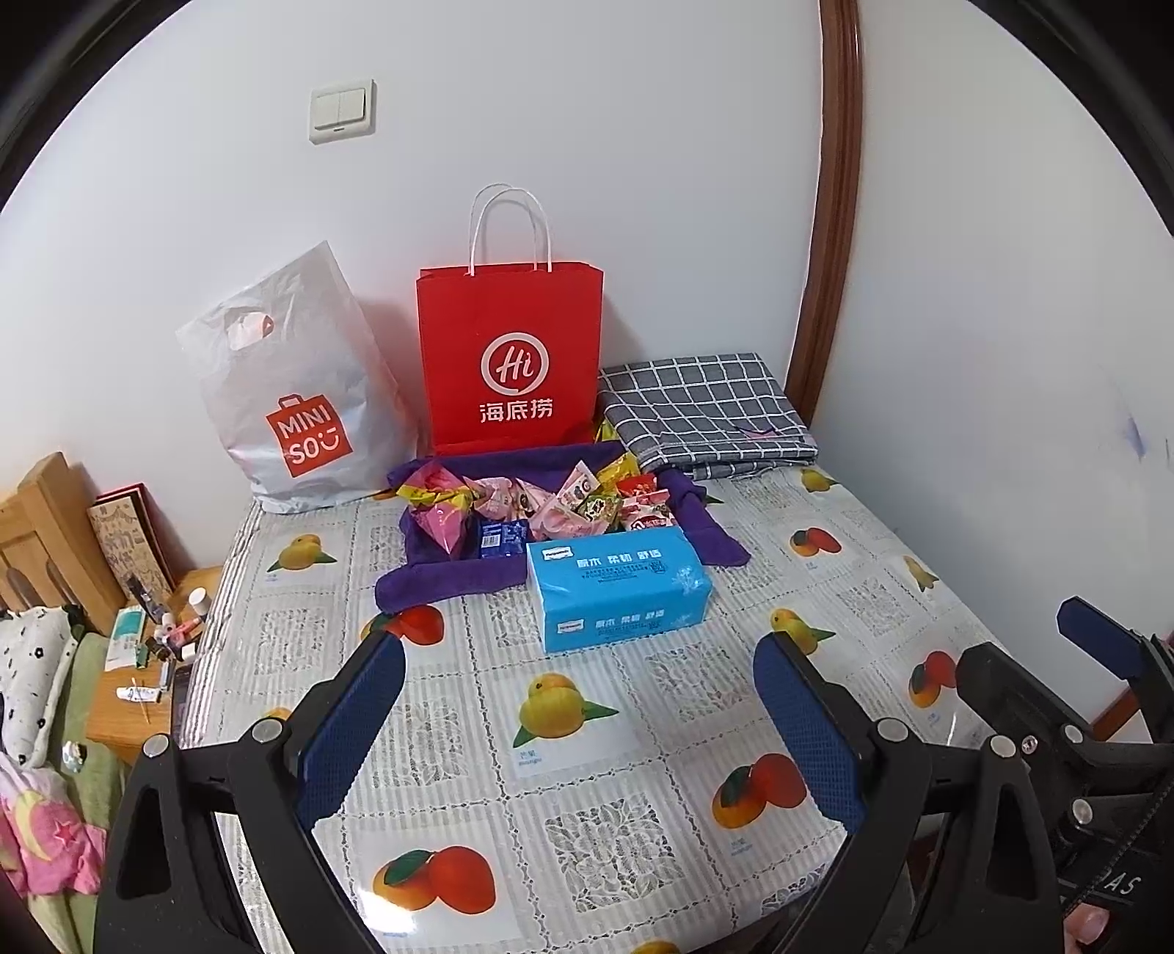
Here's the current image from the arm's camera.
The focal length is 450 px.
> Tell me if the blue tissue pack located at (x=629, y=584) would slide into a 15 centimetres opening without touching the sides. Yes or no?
Yes
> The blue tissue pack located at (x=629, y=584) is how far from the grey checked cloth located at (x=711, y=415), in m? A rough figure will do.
0.41
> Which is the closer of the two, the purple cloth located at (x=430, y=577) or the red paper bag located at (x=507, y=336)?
purple cloth
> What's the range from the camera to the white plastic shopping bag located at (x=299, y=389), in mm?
427
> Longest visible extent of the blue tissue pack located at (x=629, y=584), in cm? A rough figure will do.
16
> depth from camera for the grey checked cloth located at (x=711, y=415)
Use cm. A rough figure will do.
68
